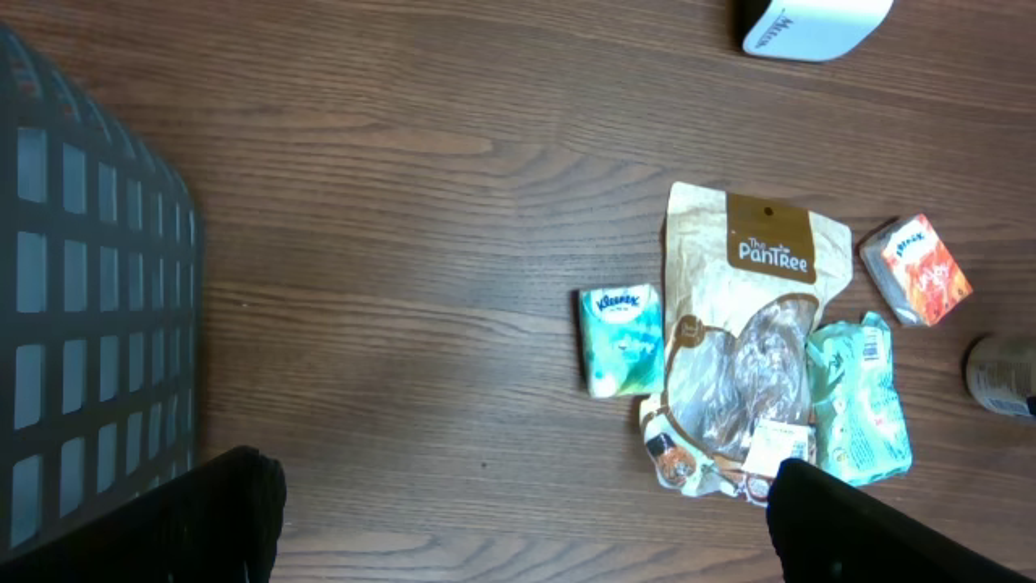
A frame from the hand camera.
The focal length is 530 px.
I'm curious how long the teal packet at (x=865, y=454) is. (Unit: metres)
Physically, the teal packet at (x=865, y=454) is about 0.118 m in length.

